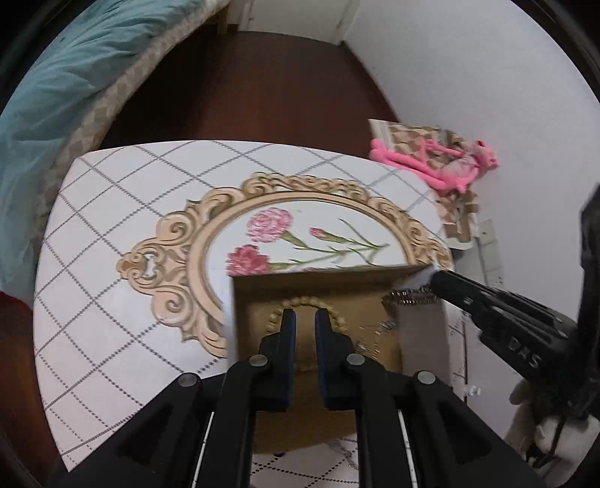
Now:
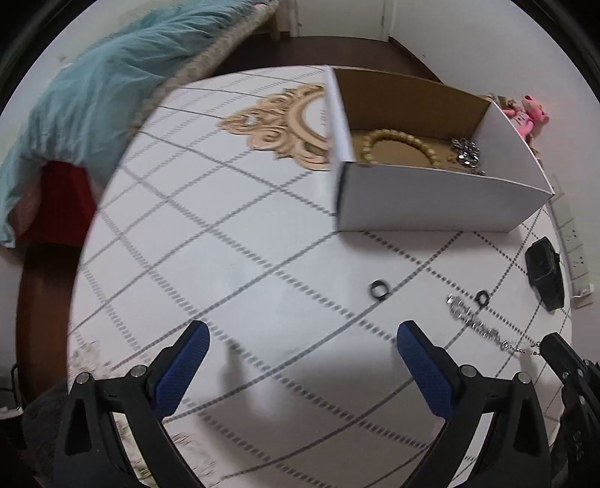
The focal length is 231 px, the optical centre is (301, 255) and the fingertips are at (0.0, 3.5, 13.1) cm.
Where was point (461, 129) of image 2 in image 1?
[384, 280]
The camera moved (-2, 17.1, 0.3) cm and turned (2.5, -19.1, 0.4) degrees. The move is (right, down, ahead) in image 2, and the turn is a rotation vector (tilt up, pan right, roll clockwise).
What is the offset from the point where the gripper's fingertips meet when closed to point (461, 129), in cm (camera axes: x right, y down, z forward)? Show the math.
Same point in image 1: (384, 280)
Lens distortion: too large to triangulate
Estimated depth ≈ 17.8 cm
Right of the camera ≈ 17.4 cm
Down from the camera ≈ -13.7 cm
From the fingertips = (right, down, depth) - fingertips = (17.4, -13.7, 17.8) - (0.0, 3.5, 13.1) = (17.4, -17.2, 4.7) cm
Between the fingers? no
